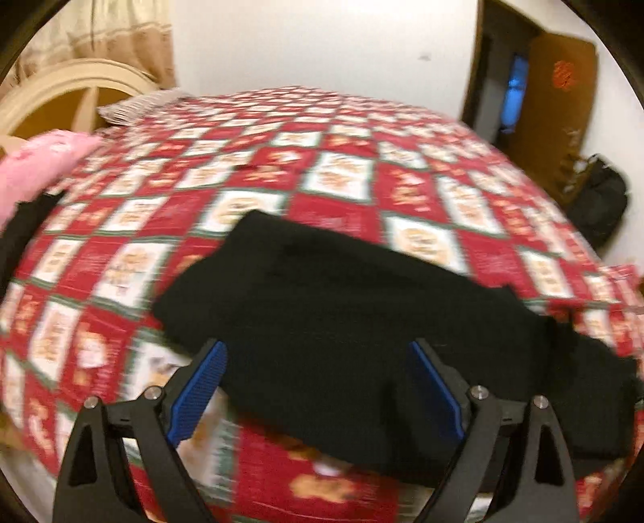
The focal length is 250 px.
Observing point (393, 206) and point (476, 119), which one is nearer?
point (393, 206)

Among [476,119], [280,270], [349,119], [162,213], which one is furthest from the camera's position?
[476,119]

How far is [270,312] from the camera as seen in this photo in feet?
0.475

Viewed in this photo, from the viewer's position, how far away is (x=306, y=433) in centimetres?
10.5

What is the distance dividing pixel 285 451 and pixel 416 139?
0.621 m

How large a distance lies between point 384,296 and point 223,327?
0.105m

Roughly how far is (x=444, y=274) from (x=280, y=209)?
16.9 centimetres

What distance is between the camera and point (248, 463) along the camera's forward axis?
10.2cm

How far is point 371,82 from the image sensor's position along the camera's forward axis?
1535mm

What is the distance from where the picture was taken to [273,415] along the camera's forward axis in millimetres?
110

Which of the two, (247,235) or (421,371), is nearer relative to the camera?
(421,371)

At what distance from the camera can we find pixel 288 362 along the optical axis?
0.127 metres

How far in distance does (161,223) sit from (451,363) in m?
0.303

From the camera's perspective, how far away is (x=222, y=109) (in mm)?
696

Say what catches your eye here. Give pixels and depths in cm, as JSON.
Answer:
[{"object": "bed", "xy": [322, 161], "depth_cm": 34.0}]

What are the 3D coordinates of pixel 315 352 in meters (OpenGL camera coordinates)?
(0.000, -0.043, -0.132)

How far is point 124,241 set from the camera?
21.6 centimetres

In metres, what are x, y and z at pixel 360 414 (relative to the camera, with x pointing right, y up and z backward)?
(0.024, -0.073, -0.112)
